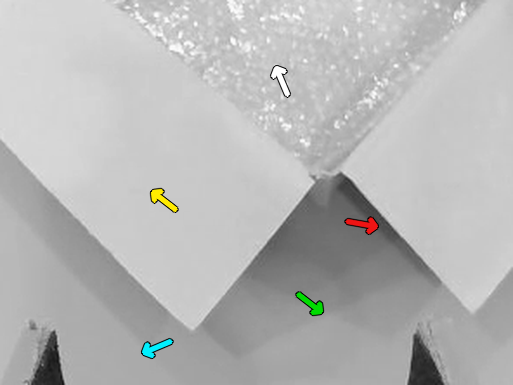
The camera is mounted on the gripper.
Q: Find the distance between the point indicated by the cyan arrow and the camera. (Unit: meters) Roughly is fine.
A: 0.42 metres
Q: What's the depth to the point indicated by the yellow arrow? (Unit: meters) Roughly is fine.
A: 0.38 metres
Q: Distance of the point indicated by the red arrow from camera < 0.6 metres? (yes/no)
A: yes
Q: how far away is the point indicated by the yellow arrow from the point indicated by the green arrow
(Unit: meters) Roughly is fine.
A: 0.14 metres
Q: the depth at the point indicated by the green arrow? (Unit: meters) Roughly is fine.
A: 0.42 metres
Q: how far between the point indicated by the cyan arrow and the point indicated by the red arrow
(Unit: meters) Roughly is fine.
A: 0.18 metres
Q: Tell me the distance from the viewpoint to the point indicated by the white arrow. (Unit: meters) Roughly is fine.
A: 0.45 metres
